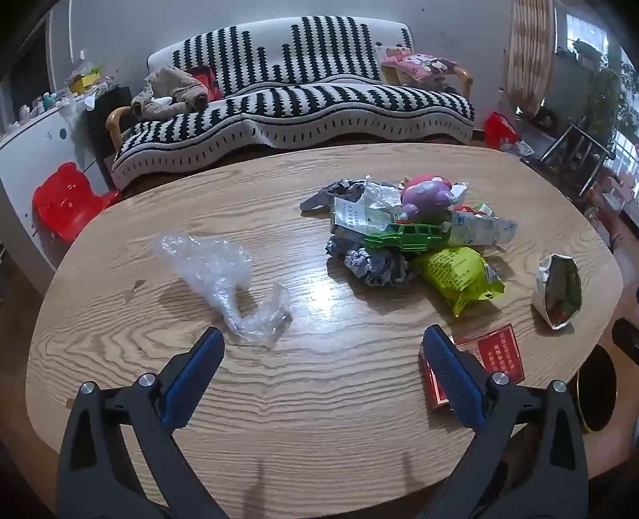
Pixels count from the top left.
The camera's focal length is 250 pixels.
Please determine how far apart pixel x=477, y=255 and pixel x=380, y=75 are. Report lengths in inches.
Around 54.9in

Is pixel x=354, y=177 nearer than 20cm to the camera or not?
Nope

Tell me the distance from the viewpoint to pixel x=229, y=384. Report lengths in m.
Around 0.180m

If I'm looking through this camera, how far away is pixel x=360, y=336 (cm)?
Around 20.7cm

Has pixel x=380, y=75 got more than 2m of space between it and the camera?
Nope

